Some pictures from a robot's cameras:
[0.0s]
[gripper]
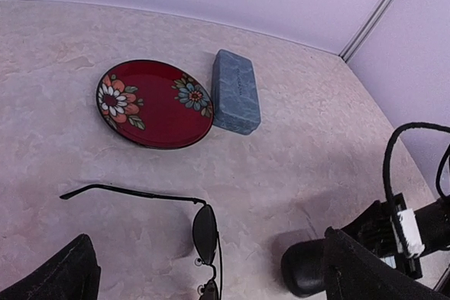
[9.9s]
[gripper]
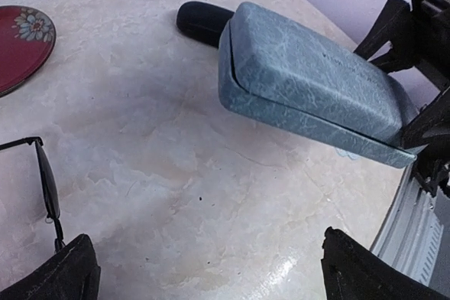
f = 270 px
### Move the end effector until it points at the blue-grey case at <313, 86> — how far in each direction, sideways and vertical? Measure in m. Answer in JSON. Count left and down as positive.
{"left_m": -0.047, "down_m": -0.049}

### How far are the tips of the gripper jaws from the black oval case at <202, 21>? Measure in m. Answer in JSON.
{"estimate_m": 0.306}

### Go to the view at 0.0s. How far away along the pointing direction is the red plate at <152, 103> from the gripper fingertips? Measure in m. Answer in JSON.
{"estimate_m": 0.267}

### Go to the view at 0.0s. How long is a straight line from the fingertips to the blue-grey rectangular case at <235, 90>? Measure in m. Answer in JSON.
{"estimate_m": 0.321}

